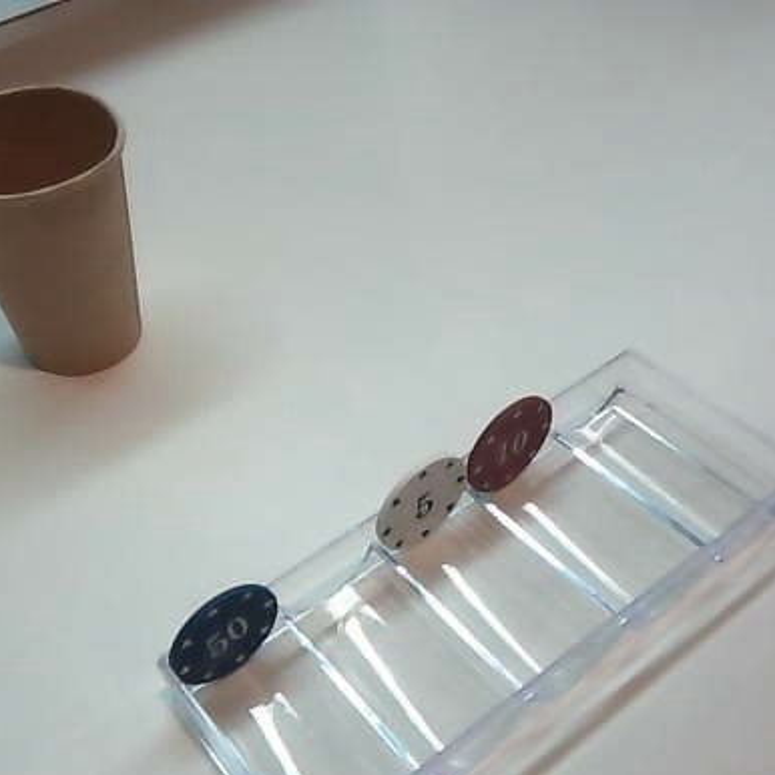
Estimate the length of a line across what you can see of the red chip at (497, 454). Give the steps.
Real size ≈ 3.9 cm
Edges: (469, 483), (548, 403)
Apparent size = √((548 − 469)² + (483 − 403)²) = 112 px
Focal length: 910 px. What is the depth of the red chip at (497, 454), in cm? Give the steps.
Depth = focal length × real size ÷ apparent size = 910 × 3.9 ÷ 112 = 31.7 cm
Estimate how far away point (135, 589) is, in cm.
31.8
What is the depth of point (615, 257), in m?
0.406
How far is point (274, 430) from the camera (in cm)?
35.9
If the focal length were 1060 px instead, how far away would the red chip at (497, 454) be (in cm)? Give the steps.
Depth = focal length × real size ÷ apparent size = 1060 × 3.9 ÷ 112 = 36.9 cm
